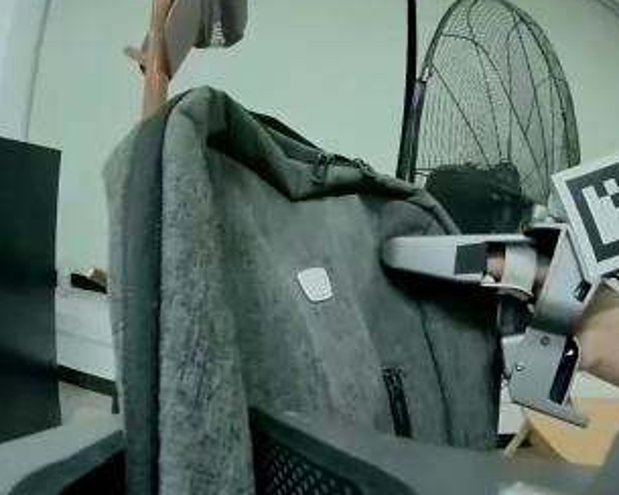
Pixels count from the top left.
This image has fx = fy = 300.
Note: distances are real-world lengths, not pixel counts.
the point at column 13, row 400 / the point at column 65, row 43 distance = 1535 mm.
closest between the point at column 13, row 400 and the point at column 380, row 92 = The point at column 13, row 400.
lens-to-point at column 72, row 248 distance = 1127 mm.
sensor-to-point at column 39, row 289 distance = 634 mm.
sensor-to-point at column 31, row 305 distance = 598 mm.
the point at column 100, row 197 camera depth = 1125 mm.
